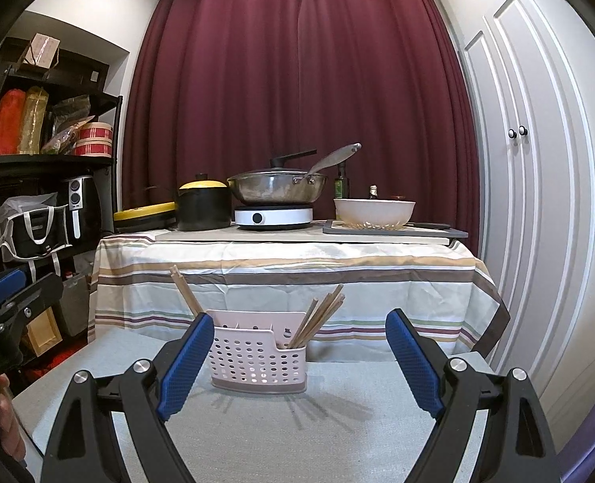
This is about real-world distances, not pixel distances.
dist pixel column 238, row 132 to pixel column 155, row 181: 50.3 cm
dist pixel column 502, row 295 to pixel column 206, row 197: 117.8 cm
dist pixel column 167, row 401 to pixel column 404, row 307: 55.4 cm
measured depth of pixel column 238, row 132: 104.5 cm
pixel column 502, row 295 observed depth: 69.7 cm
pixel column 206, row 197 z distance from camera: 75.7 cm
pixel column 284, row 56 depth (from camera): 91.3 cm
pixel column 167, row 401 compared to pixel column 404, row 307, nearer: pixel column 167, row 401
